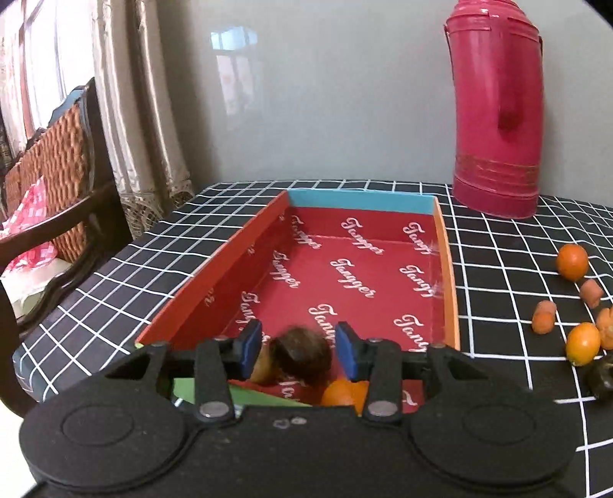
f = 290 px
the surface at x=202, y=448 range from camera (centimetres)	4.6
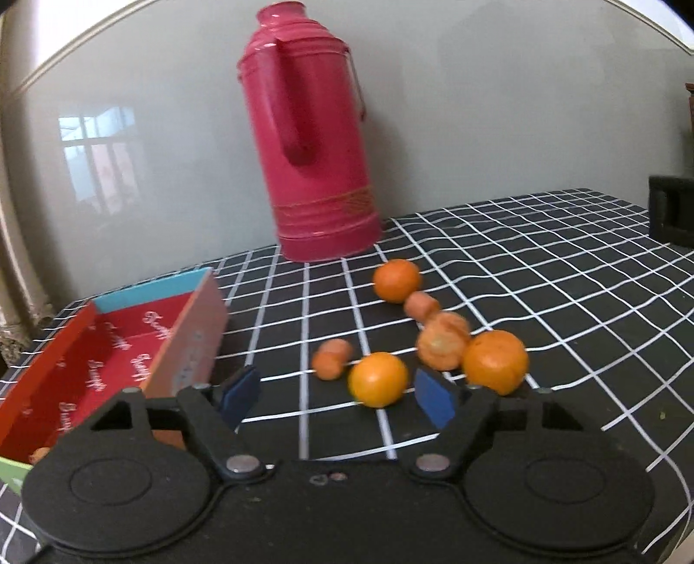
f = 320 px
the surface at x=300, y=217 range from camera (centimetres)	38.2
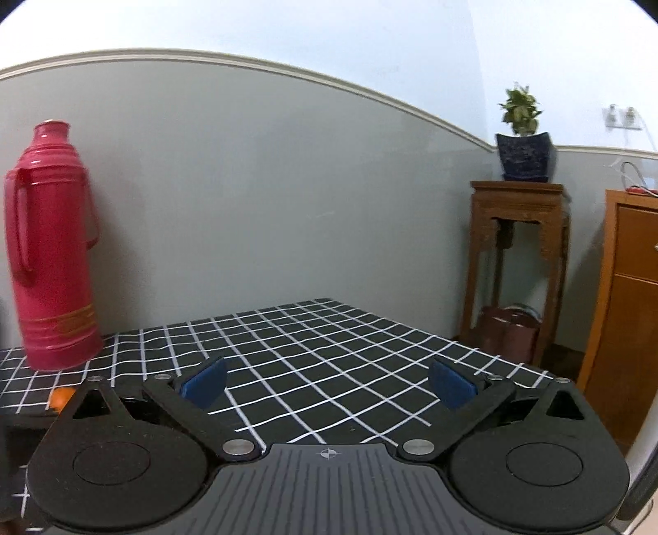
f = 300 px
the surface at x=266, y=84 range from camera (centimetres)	55.1
